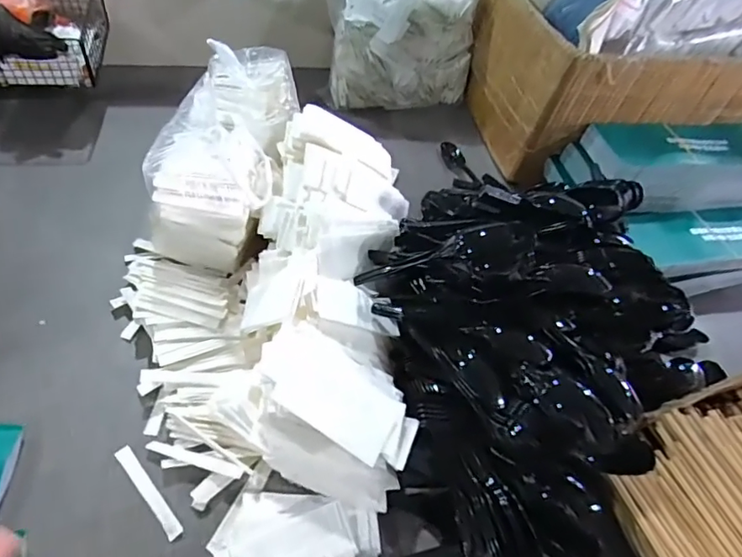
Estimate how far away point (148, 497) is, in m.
0.45
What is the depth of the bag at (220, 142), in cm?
62.3
